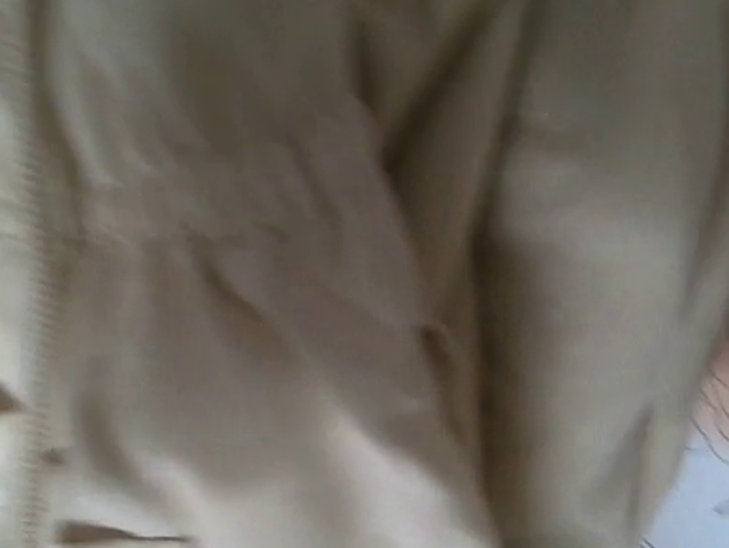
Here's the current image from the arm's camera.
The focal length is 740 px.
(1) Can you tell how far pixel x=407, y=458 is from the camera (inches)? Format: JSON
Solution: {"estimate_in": 3.5}
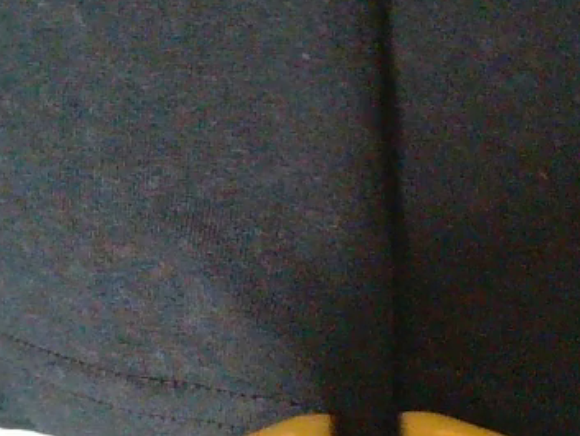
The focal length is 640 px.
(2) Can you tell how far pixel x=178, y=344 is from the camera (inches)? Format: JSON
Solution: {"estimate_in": 4.3}
